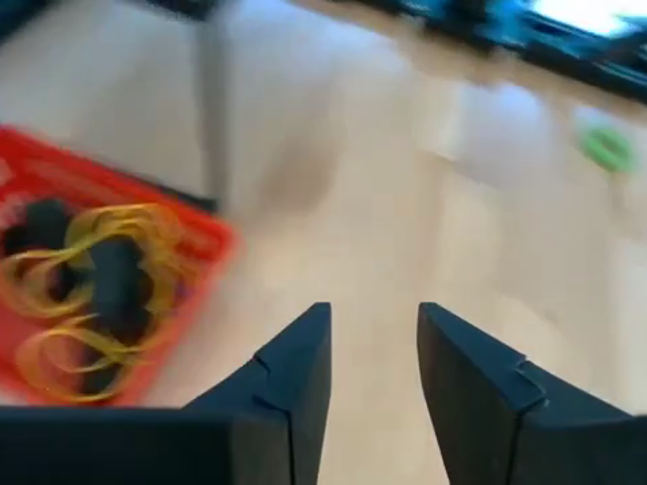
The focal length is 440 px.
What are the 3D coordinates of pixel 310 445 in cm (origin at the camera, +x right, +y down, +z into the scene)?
(-0.2, 3.5, 7.4)

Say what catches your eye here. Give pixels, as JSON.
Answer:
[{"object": "yellow bands", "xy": [80, 290]}]

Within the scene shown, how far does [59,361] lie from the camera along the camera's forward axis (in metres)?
0.218

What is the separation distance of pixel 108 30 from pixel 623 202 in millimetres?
479

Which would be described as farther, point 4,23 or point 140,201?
point 4,23

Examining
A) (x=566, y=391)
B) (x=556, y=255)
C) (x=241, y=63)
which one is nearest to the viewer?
(x=566, y=391)

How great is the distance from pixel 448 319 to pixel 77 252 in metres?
0.202

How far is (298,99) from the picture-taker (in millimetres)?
378

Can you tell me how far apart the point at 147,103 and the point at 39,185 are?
0.389ft

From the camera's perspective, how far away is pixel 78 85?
0.343 meters

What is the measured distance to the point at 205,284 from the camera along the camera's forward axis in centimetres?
21.7

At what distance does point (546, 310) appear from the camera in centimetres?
30.8

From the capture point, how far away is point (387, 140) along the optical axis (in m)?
0.370

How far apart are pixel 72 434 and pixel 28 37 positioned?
434 millimetres

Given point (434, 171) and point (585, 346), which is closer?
point (585, 346)

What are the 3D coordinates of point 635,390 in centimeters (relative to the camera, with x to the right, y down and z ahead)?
(21.1, 10.0, 28.6)

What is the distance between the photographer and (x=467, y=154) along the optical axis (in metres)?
0.379

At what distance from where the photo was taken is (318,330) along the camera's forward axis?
0.087 metres
